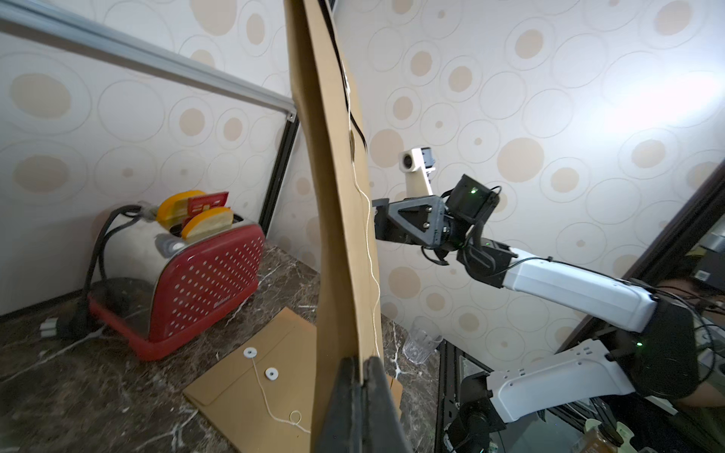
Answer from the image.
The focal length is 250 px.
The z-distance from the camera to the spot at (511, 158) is 26.1 in.
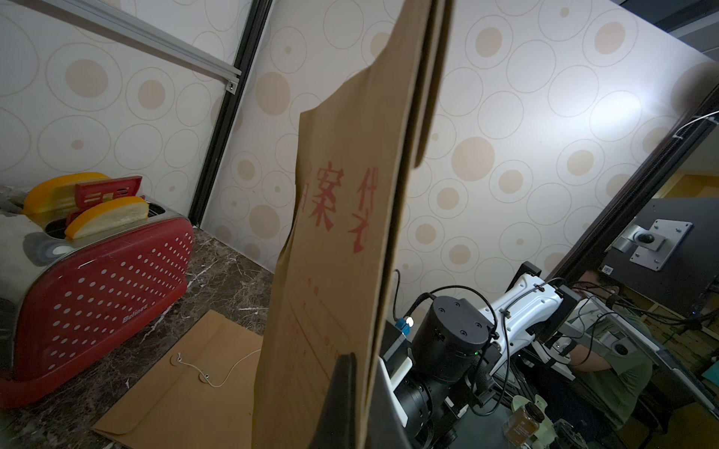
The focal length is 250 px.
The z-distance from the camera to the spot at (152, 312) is 17.9 in.
